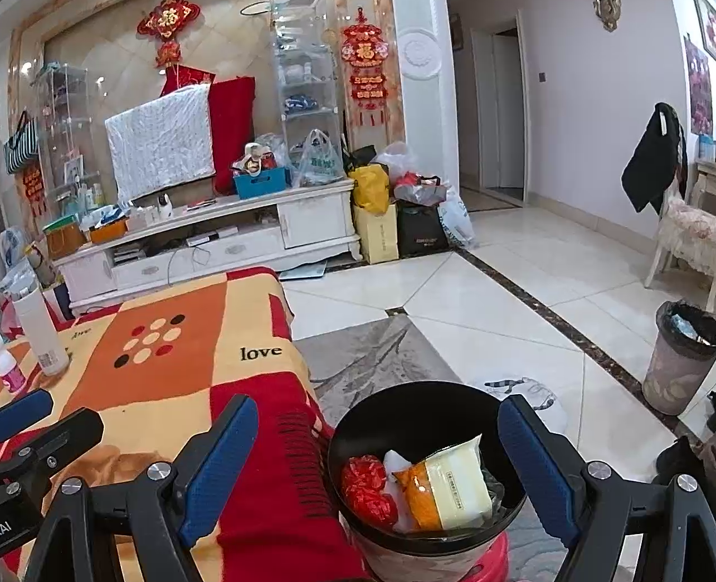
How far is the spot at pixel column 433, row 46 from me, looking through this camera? Maybe 1.92 m.
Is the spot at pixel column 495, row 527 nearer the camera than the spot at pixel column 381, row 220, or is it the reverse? The spot at pixel column 495, row 527 is nearer.
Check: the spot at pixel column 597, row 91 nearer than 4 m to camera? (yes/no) yes
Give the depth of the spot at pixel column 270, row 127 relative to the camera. 1.97 m, roughly.
